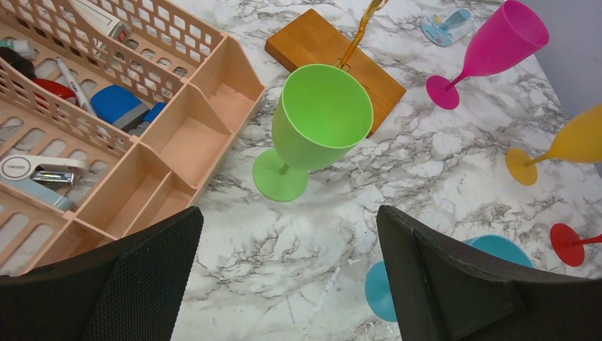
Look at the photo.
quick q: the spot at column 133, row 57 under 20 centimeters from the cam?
nope
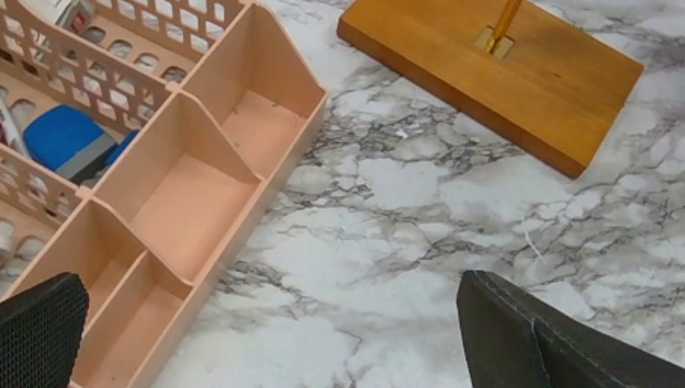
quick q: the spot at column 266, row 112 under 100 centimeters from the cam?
yep
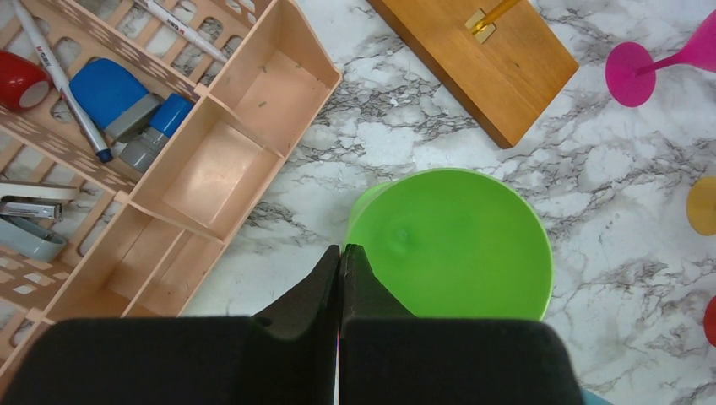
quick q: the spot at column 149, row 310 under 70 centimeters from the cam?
yep
